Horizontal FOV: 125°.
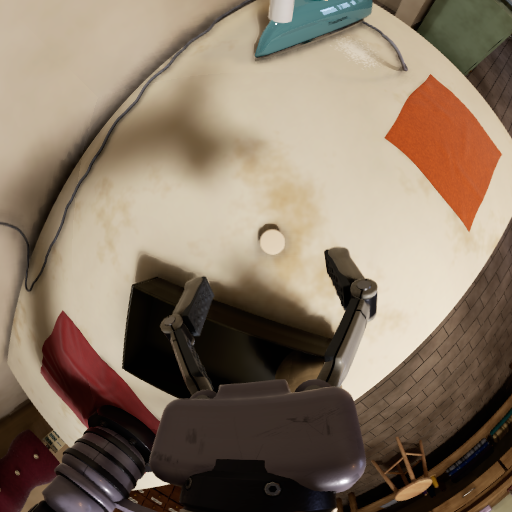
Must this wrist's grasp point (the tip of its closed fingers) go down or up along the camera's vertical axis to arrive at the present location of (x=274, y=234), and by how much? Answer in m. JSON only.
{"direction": "up", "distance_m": 0.043}

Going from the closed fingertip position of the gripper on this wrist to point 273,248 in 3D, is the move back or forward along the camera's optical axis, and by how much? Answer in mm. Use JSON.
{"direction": "forward", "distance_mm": 181}

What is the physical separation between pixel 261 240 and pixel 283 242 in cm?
2.9

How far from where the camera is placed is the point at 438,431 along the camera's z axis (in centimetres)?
112.6

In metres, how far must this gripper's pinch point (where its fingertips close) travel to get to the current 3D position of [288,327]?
0.217

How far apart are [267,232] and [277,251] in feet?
0.093

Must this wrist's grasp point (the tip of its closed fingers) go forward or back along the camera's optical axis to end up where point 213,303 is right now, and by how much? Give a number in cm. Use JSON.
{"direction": "forward", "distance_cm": 19.5}

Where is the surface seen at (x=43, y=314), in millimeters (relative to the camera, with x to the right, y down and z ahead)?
(-538, 148, 406)

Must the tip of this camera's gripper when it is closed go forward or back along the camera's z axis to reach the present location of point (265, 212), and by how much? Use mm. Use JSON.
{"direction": "forward", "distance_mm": 194}

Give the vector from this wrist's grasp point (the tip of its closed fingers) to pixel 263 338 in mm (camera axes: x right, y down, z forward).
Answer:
(3, 83, 138)

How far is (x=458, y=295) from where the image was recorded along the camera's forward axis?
29.4cm

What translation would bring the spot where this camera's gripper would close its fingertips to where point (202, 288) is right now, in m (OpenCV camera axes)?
(-0.036, 0.004, 0.002)

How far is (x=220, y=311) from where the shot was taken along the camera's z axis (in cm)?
30.4

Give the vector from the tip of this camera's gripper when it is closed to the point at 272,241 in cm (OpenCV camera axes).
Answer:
(1.6, -3.4, 18.1)

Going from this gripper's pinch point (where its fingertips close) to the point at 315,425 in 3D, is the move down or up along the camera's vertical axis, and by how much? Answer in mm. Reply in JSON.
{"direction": "down", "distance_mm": 23}

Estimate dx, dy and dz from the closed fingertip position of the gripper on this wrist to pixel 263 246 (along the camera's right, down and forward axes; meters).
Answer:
(0.005, -0.027, 0.183)

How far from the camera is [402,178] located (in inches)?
11.56

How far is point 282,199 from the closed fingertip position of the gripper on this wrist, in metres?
0.214

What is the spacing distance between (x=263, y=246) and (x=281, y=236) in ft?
0.090

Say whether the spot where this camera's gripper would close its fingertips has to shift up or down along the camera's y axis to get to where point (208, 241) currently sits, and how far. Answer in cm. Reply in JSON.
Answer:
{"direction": "up", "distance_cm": 3.6}
